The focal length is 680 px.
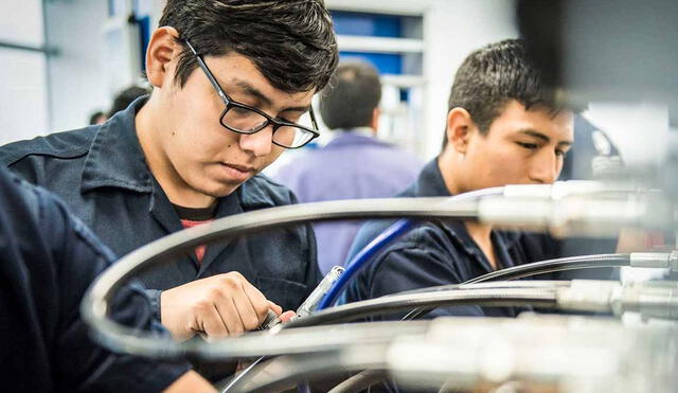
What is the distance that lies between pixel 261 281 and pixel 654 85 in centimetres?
78

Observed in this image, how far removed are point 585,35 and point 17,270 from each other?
439mm

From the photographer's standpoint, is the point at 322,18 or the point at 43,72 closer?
the point at 322,18

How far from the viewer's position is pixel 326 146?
2.04 meters

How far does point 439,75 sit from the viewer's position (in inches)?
168

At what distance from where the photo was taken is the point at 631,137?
1.59ft

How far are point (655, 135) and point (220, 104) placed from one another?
2.10 ft

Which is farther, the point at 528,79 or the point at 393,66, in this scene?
the point at 393,66

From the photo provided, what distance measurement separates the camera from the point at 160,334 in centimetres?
64

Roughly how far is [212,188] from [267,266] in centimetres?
18

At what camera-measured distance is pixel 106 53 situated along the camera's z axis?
413cm

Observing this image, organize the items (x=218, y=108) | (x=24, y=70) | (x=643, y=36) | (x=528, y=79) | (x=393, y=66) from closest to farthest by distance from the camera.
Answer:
(x=643, y=36) → (x=218, y=108) → (x=528, y=79) → (x=24, y=70) → (x=393, y=66)

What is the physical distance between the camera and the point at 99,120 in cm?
325

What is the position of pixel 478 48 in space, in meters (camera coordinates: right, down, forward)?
(0.29, -0.31, 1.42)

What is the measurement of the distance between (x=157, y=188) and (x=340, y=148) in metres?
1.03

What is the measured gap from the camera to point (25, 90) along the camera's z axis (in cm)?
372

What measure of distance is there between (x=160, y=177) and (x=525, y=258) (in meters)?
0.77

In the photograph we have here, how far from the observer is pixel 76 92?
13.2ft

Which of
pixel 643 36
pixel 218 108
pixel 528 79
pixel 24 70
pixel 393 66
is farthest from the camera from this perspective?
pixel 393 66

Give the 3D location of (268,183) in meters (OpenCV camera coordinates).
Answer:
(-0.13, -0.02, 1.25)

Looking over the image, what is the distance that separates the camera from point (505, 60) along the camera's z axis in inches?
51.6

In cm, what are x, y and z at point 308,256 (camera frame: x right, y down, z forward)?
(-5, 11, 118)

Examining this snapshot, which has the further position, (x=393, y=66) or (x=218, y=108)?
(x=393, y=66)
